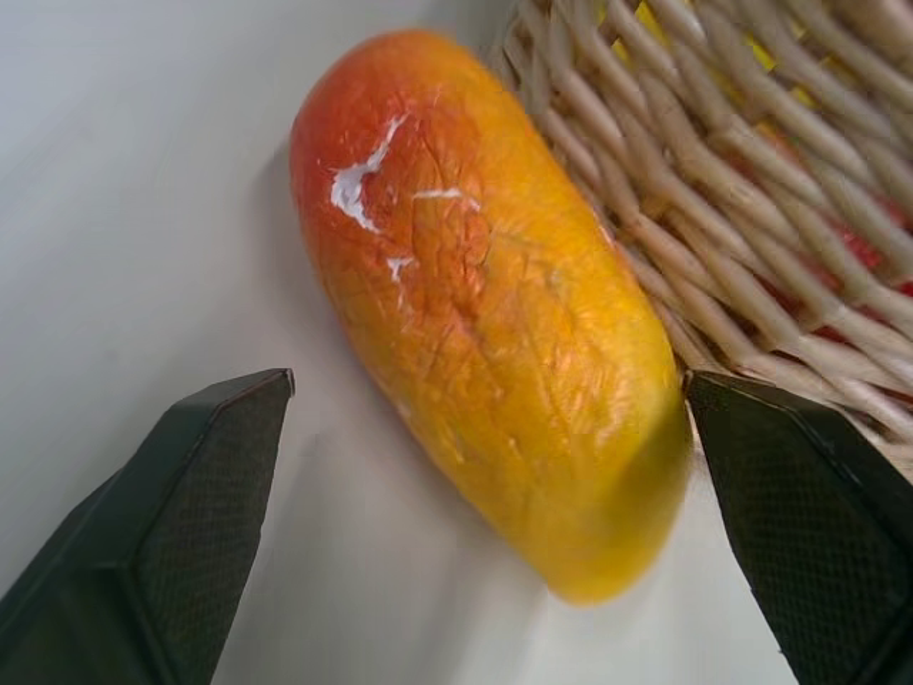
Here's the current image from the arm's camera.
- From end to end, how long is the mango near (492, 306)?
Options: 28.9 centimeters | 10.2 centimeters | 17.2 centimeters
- 10.2 centimeters
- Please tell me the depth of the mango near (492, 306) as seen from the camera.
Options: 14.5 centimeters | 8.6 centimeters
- 8.6 centimeters
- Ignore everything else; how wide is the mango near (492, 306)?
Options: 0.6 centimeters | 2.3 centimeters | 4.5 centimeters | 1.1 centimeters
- 4.5 centimeters
